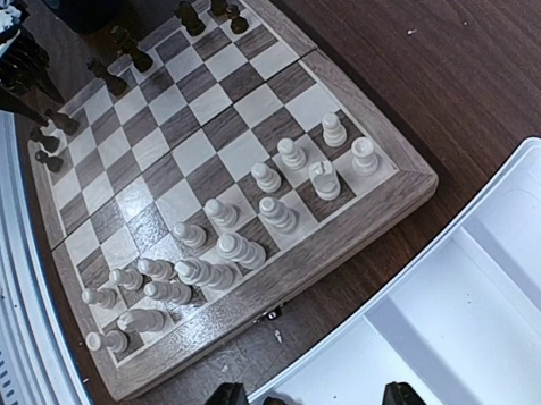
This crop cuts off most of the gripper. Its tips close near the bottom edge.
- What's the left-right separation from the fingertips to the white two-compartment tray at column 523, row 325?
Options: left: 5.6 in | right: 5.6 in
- right: 5.6 in
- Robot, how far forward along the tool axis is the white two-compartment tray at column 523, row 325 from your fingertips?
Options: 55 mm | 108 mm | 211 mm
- 108 mm
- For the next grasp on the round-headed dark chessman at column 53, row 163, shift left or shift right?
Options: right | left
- left
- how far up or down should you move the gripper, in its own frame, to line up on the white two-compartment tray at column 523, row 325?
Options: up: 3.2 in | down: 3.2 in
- down: 3.2 in
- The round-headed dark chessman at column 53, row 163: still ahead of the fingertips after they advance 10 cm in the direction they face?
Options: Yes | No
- Yes
